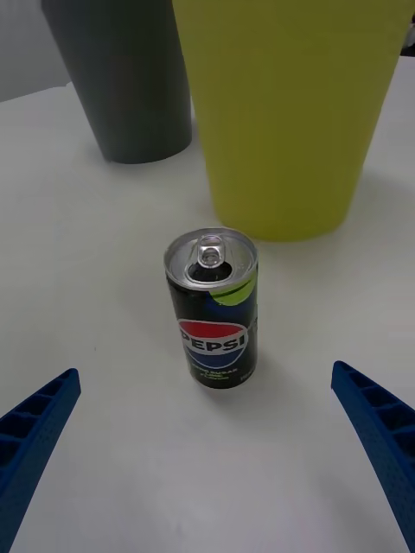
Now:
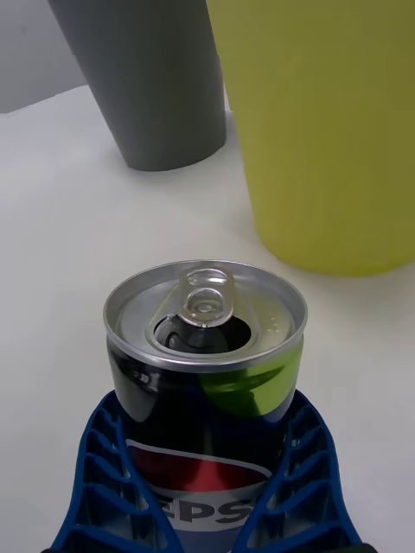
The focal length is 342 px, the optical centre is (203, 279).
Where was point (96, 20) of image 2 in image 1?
[88, 37]
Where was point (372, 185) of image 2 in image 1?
[289, 169]
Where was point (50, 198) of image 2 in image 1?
[38, 182]
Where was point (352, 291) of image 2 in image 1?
[281, 250]
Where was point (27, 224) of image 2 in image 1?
[19, 202]
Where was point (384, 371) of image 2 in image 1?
[297, 298]
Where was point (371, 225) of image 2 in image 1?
[291, 199]
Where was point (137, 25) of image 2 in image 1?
[122, 43]
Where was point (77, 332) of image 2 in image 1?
[71, 279]
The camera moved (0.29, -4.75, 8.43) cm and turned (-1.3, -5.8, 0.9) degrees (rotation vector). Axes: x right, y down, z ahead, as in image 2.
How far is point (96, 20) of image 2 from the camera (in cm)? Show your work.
Same point in image 1: (88, 37)
Lens distortion: too large to triangulate
Depth ≈ 32.7 cm
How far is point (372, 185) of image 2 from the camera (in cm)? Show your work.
Same point in image 1: (289, 169)
Lens distortion: small
Corrected for the turn = (289, 169) rotated by (1.3, 5.8, -0.9) degrees = (326, 155)
Disparity in x = 326 - 372 = -46 px
Pixels from centre = 326 - 203 = 123 px
Depth = (focal length · move right - pixels from centre · move ahead) / disparity = (342 · 0.29 - 123 · 8.43) / (-46) = (99.18 - 1036.89) / (-46) = -937.71 / (-46) = 20.4 cm
